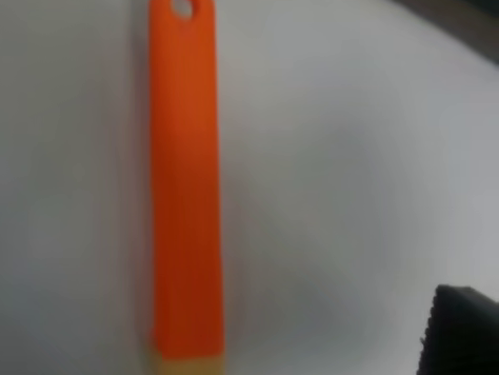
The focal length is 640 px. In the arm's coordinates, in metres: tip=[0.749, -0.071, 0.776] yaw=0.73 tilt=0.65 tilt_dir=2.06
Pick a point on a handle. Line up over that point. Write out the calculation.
Handle: pixel (185, 175)
Where the gripper would land: (162, 333)
Error right in the picture ≈ 0.004 m
Error up in the picture ≈ 0.031 m
Picture right, in the arm's axes = (cos(yaw), sin(yaw)) = (cos(0.73), sin(0.73)) = (0.745, 0.667)
Picture up, in the arm's axes = (-sin(yaw), cos(yaw)) = (-0.667, 0.745)
Move = error right * picture right + error up * picture up = 0.004 * (0.745, 0.667) + 0.031 * (-0.667, 0.745) = (-0.018, 0.026) m
New position = tip + move = (0.749, -0.071) + (-0.018, 0.026) = (0.731, -0.045) m
Length of the move = sqrt((-0.018)^2 + 0.026^2) = 0.032 m
Lined up to begin with (within 0.02 m)? 0.032 >= 0.02, so no
